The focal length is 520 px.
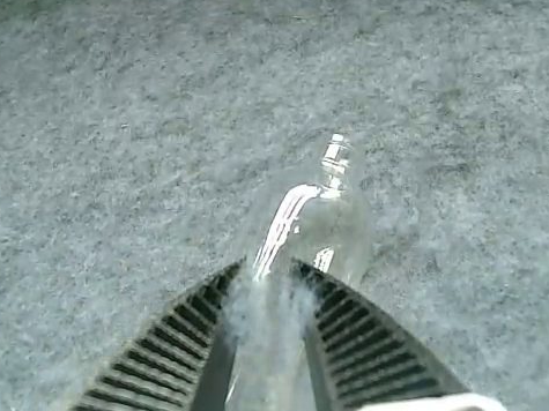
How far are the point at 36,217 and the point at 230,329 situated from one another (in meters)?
0.14

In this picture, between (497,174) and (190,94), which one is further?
(190,94)

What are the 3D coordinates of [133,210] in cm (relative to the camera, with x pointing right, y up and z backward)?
(-5.8, -0.2, -21.5)

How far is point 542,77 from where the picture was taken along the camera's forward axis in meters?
0.21

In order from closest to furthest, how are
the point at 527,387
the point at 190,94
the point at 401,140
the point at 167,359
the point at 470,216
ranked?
the point at 167,359 < the point at 527,387 < the point at 470,216 < the point at 401,140 < the point at 190,94

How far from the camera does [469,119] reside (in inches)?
8.27

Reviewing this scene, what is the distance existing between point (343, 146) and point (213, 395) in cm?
13.2

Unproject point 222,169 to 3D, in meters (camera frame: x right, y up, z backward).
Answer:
(-0.022, 0.015, -0.218)

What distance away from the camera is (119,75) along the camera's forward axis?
0.26 m

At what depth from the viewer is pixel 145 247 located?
0.21 meters

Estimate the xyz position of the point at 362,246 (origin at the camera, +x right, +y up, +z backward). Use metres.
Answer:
(0.032, -0.015, -0.190)

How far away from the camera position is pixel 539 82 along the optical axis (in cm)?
21.3

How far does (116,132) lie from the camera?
0.24 m

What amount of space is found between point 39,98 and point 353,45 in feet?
0.51

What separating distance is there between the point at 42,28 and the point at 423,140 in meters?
0.21

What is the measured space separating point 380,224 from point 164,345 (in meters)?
0.11

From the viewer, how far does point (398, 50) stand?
23.3cm

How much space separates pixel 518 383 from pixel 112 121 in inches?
7.61

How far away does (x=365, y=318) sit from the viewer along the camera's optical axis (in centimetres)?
11.0

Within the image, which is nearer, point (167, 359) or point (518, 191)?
point (167, 359)

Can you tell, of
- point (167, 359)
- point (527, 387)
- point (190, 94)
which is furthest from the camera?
point (190, 94)

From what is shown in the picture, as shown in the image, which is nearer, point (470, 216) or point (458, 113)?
point (470, 216)

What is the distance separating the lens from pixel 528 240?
0.599 feet
